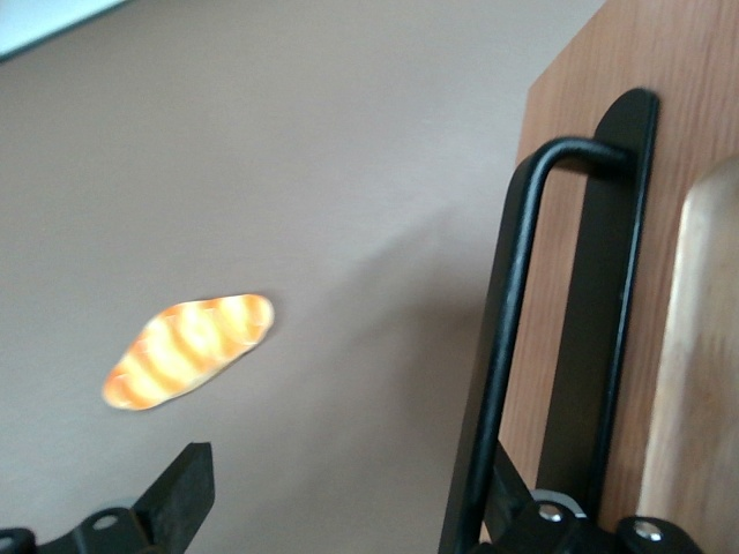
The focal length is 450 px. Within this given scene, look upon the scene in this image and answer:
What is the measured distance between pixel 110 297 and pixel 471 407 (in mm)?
335

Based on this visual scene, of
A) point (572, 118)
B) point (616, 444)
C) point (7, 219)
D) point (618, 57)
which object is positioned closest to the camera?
point (616, 444)

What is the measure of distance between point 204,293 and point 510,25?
366 millimetres

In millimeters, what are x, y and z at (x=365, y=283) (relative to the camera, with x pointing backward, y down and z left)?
(-381, 0, 6)

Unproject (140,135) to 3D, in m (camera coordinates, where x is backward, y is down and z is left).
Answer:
(-0.372, -0.124, 0.195)

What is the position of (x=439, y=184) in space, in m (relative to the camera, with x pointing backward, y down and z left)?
(-0.394, -0.088, -0.059)

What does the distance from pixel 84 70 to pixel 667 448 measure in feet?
1.525

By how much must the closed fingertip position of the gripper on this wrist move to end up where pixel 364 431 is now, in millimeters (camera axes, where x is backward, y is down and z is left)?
(-207, 70, -5)

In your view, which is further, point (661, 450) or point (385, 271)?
point (385, 271)

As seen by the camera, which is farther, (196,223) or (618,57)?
(196,223)

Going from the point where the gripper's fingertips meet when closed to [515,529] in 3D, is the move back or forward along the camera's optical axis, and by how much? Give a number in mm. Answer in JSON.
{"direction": "back", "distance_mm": 67}

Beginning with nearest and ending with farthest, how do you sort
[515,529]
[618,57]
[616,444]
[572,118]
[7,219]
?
[515,529] → [616,444] → [618,57] → [572,118] → [7,219]

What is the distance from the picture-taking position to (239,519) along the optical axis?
35.6 centimetres

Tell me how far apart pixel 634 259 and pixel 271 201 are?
30.2cm

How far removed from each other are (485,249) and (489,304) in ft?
0.895

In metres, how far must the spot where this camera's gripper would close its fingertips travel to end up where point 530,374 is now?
0.076

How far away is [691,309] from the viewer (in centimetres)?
11.6

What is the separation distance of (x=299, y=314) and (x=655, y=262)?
287 mm

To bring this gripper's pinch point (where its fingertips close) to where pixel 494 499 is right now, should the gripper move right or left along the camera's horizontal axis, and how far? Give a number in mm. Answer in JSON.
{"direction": "right", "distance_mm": 45}

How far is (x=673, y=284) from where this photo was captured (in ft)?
0.385

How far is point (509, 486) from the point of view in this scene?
0.381 ft

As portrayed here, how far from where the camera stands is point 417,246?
15.26 inches

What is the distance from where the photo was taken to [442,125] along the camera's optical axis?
399 millimetres

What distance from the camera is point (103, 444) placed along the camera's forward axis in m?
0.350

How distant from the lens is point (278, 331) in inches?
14.57

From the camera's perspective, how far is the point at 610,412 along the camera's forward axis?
0.127 m
